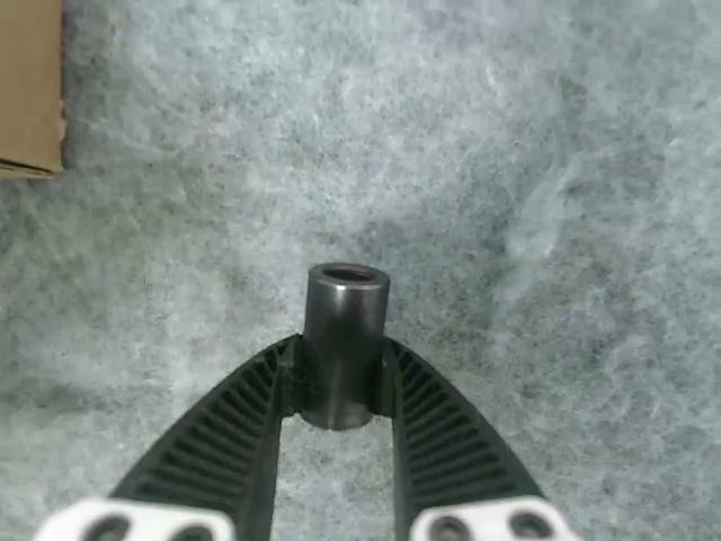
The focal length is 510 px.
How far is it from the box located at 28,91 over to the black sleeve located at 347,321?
The box located at 28,91 and the black sleeve located at 347,321 sit about 9.8 centimetres from each other.

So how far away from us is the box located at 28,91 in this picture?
The distance between the camera and the box located at 28,91 comes out to 12.5 centimetres.

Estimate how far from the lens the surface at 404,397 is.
From the look of it, the surface at 404,397 is 10.6 centimetres from the camera.

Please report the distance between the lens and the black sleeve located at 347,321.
In this image, the depth of the black sleeve located at 347,321 is roughly 11.2 centimetres.

